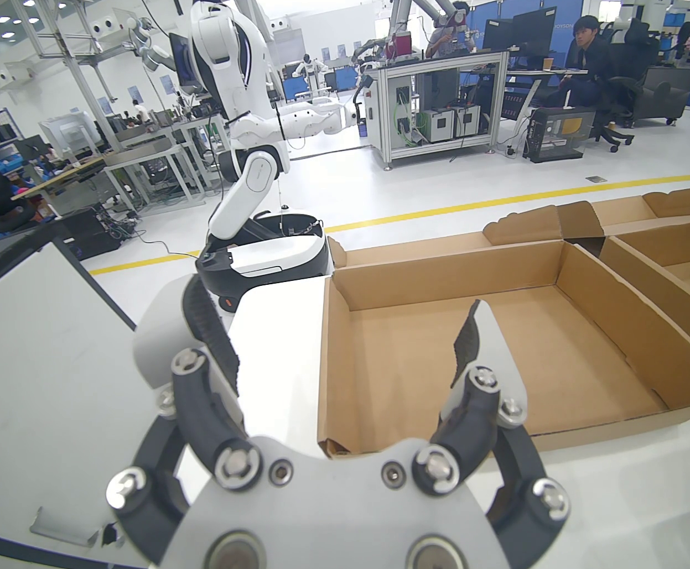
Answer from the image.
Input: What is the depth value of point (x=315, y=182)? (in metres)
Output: 2.912 metres
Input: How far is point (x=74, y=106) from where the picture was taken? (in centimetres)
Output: 352.7 centimetres
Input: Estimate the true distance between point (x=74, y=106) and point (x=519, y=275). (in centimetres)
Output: 599.5 centimetres
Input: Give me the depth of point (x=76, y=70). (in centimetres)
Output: 273.2 centimetres
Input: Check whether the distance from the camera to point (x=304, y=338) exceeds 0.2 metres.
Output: Yes
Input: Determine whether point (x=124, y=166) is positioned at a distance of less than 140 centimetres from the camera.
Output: No
